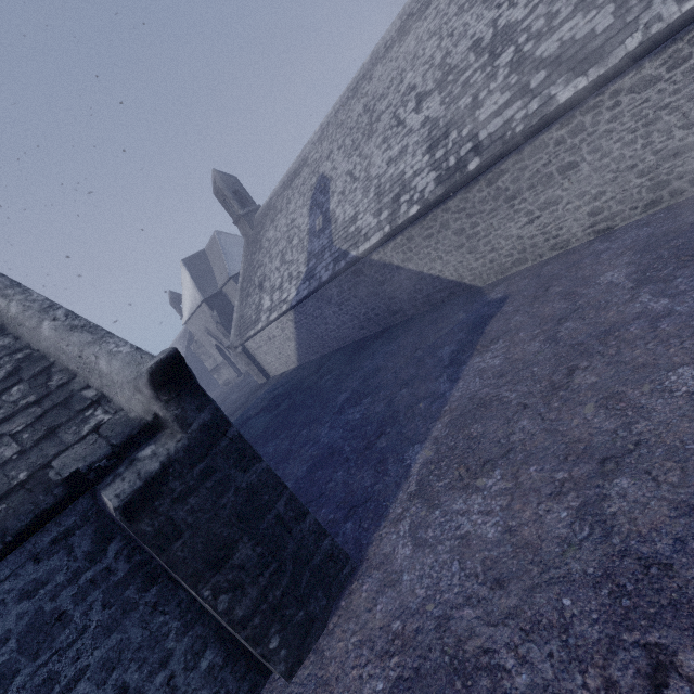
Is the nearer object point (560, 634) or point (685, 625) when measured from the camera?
point (685, 625)

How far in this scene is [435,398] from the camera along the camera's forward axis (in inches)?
253

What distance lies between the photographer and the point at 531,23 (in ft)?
26.3

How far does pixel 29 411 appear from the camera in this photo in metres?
3.57

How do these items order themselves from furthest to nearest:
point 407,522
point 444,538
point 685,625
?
point 407,522 → point 444,538 → point 685,625

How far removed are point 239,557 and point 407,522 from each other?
200cm

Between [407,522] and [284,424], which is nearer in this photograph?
[407,522]

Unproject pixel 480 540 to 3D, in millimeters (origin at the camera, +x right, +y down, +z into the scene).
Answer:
(1330, 1923, 3447)

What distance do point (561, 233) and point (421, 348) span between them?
4.34 meters

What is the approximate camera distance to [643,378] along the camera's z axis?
3852mm

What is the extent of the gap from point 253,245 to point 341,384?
15.5 metres

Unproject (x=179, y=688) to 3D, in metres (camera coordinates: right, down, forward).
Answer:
(-1.55, 3.15, 3.21)

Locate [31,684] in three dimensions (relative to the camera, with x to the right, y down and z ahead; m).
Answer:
(-2.45, 2.62, 2.70)

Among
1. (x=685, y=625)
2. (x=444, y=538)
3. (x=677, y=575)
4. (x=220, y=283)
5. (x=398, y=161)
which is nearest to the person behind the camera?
(x=685, y=625)

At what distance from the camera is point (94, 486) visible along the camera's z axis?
10.6ft

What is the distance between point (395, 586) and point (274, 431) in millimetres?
8204

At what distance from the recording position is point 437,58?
1073 centimetres

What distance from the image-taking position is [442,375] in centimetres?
703

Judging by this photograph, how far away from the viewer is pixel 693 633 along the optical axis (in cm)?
207

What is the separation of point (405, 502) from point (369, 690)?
6.39ft

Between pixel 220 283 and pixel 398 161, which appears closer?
pixel 398 161

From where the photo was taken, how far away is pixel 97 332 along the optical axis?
408 centimetres

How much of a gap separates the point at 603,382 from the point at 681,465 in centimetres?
145
